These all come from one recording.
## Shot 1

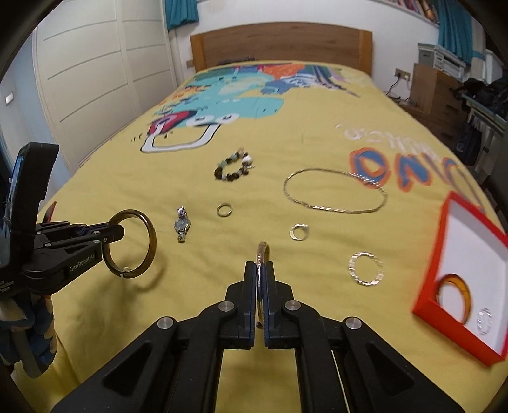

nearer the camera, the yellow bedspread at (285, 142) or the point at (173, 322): point at (173, 322)
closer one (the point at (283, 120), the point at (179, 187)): point at (179, 187)
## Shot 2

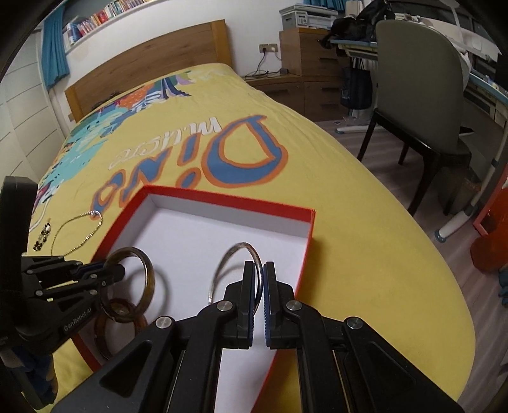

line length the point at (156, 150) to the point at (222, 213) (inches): 10.2
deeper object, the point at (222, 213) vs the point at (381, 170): point at (381, 170)
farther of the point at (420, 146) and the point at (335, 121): point at (335, 121)
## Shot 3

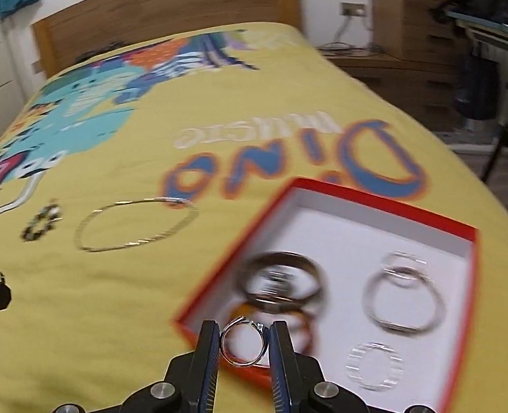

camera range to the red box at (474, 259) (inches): 8.6
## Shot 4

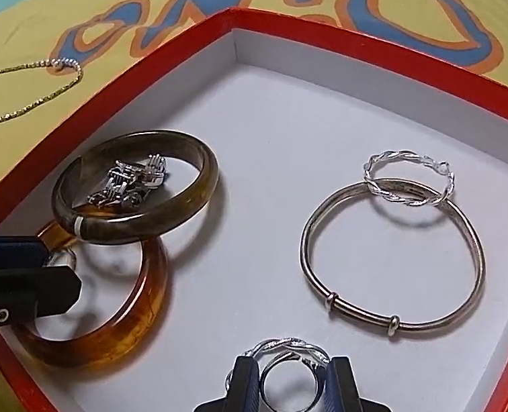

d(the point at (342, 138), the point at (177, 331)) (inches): 4.6
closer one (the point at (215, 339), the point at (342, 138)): point at (215, 339)
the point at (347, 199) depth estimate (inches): 6.7
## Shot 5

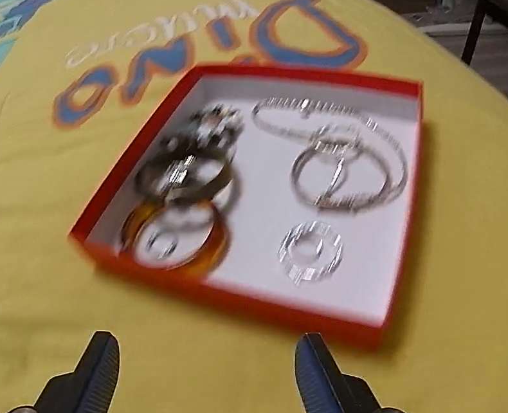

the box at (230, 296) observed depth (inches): 8.0
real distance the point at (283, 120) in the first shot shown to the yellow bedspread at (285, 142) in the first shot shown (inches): 5.3
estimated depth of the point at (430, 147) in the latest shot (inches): 11.3
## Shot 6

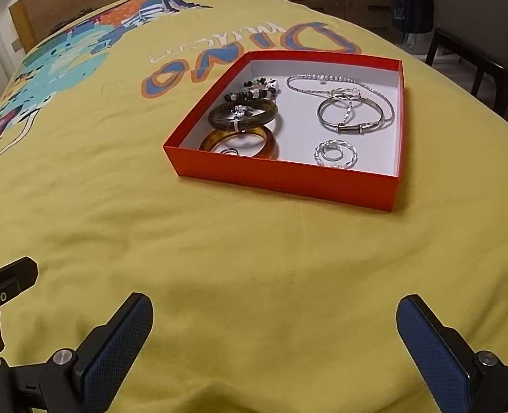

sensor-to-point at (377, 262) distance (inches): 6.9
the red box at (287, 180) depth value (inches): 8.6
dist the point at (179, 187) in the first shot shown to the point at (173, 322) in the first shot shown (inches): 10.6
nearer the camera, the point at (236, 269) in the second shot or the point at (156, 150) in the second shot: point at (236, 269) in the second shot
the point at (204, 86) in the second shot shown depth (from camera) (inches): 32.0
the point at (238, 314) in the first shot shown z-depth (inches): 2.9
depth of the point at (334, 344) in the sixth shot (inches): 5.8
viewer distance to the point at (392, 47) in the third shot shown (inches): 56.5
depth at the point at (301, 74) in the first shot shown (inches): 37.7
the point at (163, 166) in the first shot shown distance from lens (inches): 13.9
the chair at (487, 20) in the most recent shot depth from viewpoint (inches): 19.8
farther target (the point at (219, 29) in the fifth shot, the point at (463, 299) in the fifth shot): point at (219, 29) in the fifth shot
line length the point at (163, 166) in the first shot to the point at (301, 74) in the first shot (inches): 43.0
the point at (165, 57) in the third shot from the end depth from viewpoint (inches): 8.3
